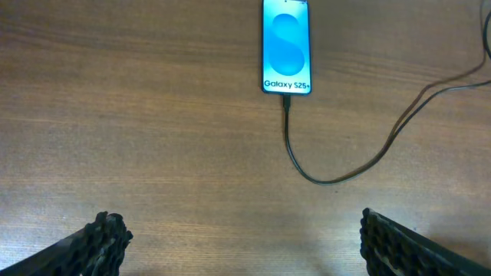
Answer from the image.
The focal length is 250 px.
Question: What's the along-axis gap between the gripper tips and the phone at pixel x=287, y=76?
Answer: Estimated 302 millimetres.

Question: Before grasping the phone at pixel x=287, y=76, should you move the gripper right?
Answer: Yes.

